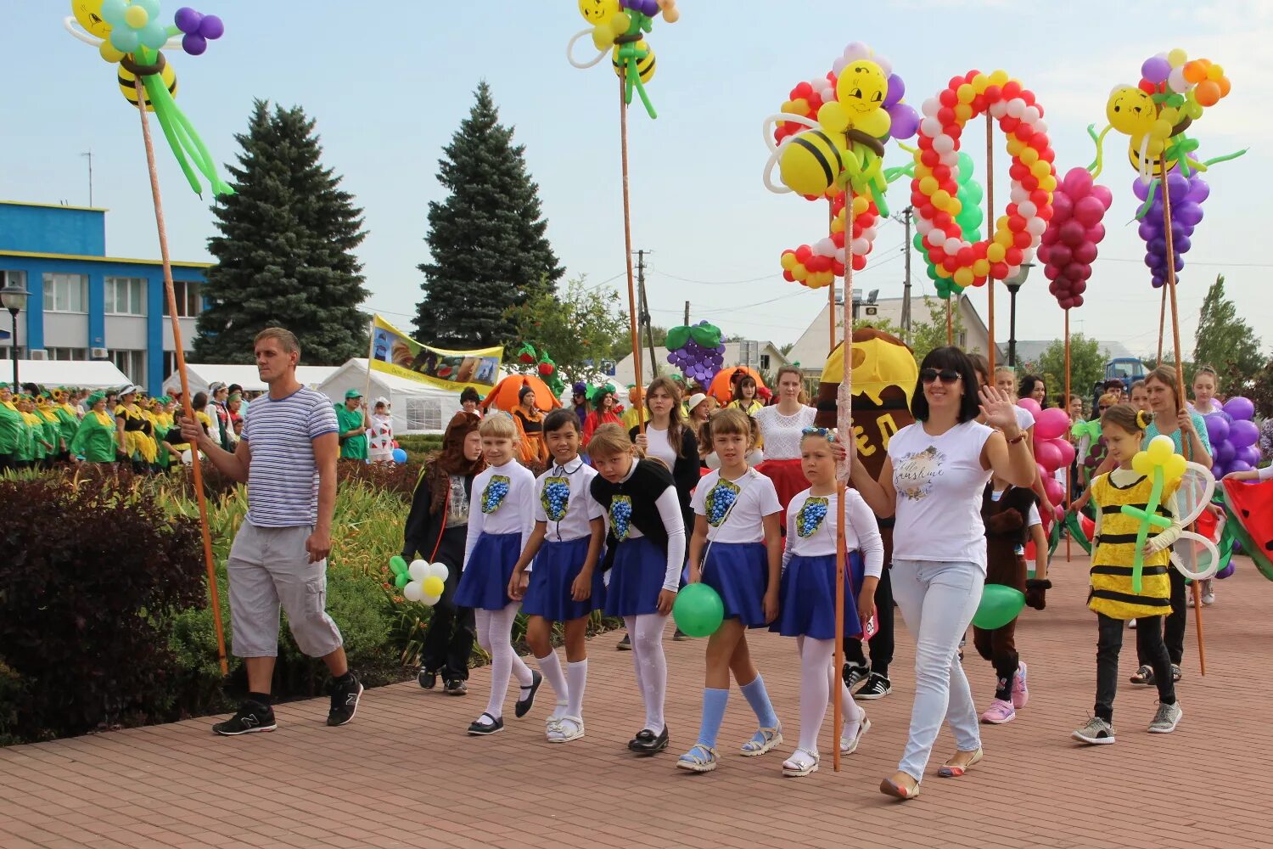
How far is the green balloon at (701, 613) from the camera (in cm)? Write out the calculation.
Endpoints: (698, 582), (698, 637)
Physical size ≈ 23.9 cm
Apparent size = 637 − 582 = 55 px
Focal length ≈ 1350 px
Depth = focal length × physical size / apparent size = 1350 × 23.9 / 55 = 586.6 cm
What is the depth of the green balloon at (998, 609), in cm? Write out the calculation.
Endpoints: (978, 605), (1024, 605)
Physical size ≈ 21.6 cm
Apparent size = 1024 − 978 = 46 px
Depth = focal length × physical size / apparent size = 1350 × 21.6 / 46 = 633.9 cm
